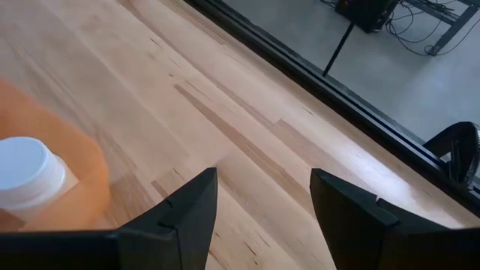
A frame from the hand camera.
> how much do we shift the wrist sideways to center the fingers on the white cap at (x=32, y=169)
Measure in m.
Should be 0.129 m left.
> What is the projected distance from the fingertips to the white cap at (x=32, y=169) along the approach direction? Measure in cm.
Something like 2.4 cm.
